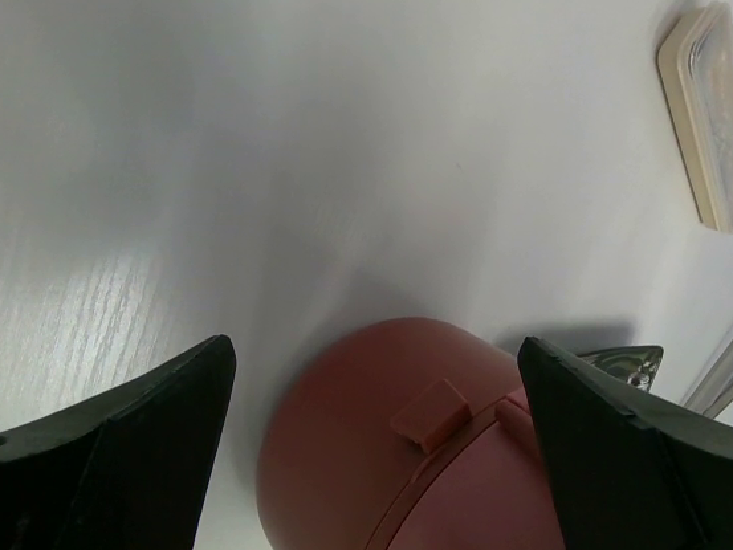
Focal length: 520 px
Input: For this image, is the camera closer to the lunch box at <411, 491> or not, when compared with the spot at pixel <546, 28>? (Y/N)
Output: Y.
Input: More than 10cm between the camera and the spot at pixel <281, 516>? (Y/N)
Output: Y.
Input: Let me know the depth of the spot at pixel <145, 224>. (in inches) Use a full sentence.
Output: Looking through the camera, the spot at pixel <145, 224> is about 7.2in away.
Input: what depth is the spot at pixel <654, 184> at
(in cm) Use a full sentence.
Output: The camera is separated from the spot at pixel <654, 184> by 37.1cm.
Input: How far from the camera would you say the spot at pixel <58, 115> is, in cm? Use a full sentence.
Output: Measured from the camera, the spot at pixel <58, 115> is 15.9cm away.
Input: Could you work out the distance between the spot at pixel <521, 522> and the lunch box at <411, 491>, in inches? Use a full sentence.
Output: Taking depth into account, the spot at pixel <521, 522> and the lunch box at <411, 491> are 1.4in apart.
